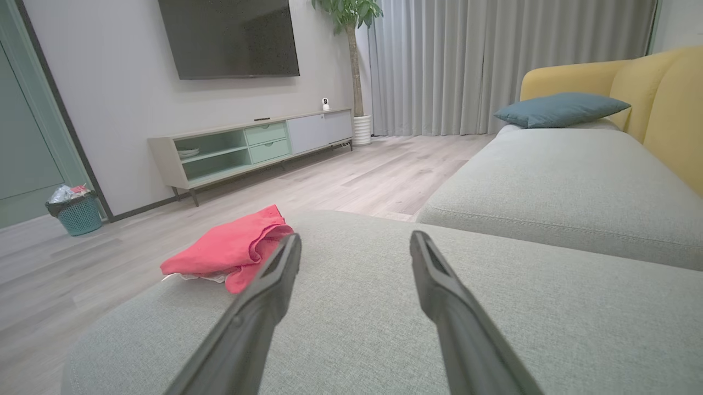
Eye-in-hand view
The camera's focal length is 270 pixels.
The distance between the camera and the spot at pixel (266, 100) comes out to 9 ft.
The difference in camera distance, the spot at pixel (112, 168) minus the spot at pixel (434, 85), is -6 ft.
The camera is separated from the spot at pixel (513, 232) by 2 ft.
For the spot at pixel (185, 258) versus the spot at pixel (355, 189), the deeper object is the spot at pixel (355, 189).
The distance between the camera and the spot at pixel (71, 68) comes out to 5 ft.
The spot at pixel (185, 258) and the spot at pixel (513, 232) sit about 2 ft from each other.
